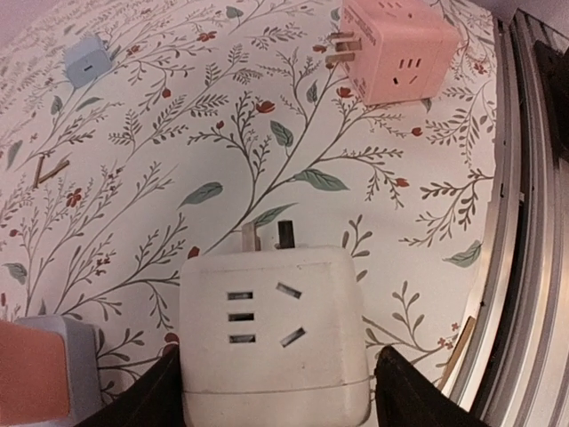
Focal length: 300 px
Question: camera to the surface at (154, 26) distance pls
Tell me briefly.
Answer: Seen from the camera, the surface at (154, 26) lies at a depth of 0.26 m.

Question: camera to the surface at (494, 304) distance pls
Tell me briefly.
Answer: Seen from the camera, the surface at (494, 304) lies at a depth of 0.15 m.

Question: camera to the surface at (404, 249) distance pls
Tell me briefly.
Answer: Seen from the camera, the surface at (404, 249) lies at a depth of 0.15 m.

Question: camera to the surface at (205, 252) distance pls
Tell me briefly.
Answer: Seen from the camera, the surface at (205, 252) lies at a depth of 0.15 m.

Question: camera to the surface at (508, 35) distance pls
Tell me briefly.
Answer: Seen from the camera, the surface at (508, 35) lies at a depth of 0.29 m.

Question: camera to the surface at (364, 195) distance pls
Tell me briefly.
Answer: Seen from the camera, the surface at (364, 195) lies at a depth of 0.16 m.

